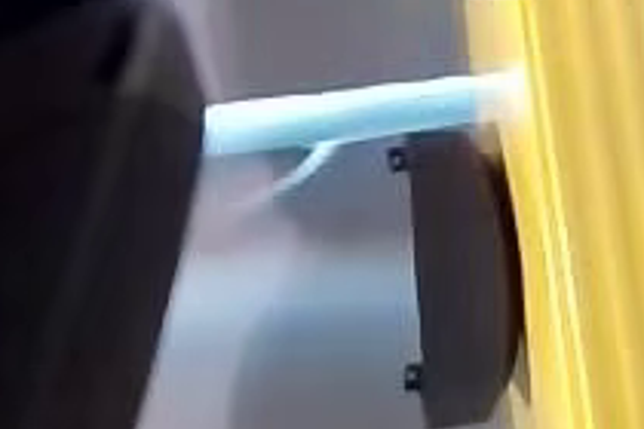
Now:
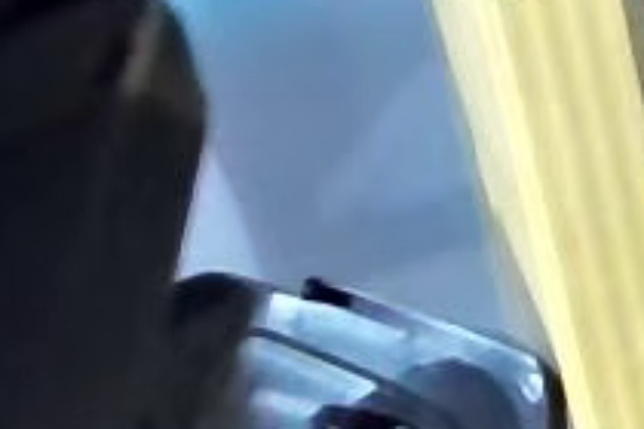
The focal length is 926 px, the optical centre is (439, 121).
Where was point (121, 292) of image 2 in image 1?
on the gripper
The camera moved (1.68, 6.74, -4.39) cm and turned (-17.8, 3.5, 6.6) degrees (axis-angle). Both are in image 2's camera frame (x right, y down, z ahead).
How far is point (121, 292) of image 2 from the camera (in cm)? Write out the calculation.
Match in image 1: it moves with the camera, so can't triangulate
Depth ≈ 6.2 cm
